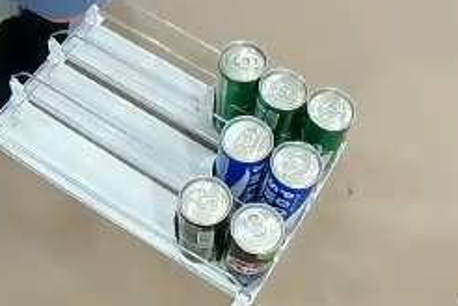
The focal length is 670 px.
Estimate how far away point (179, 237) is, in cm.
68.1
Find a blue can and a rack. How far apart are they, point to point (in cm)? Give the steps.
Blue can: at (296, 163), depth ~ 64.4 cm
Rack: at (110, 120), depth ~ 79.5 cm
Difference across the image ~ 21.8 cm
Depth difference = 79.5 - 64.4 = 15.1 cm
Distance = sqrt(difference across the image**2 + depth difference**2) = sqrt(21.8**2 + 15.1**2) = 26.5 cm
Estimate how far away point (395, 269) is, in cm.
75.9
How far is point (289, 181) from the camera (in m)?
0.636
